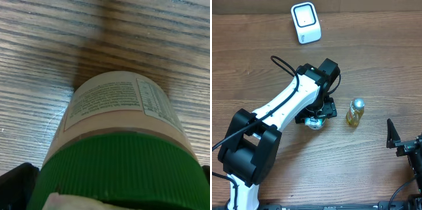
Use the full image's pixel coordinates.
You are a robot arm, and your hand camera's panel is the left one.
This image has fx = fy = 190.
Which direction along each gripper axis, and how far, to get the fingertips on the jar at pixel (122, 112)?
0.3 centimetres right; 3.5 centimetres up; 0.0 centimetres forward
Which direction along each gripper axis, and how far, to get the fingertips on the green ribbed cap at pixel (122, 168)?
0.3 centimetres right; 2.9 centimetres up; 2.6 centimetres back
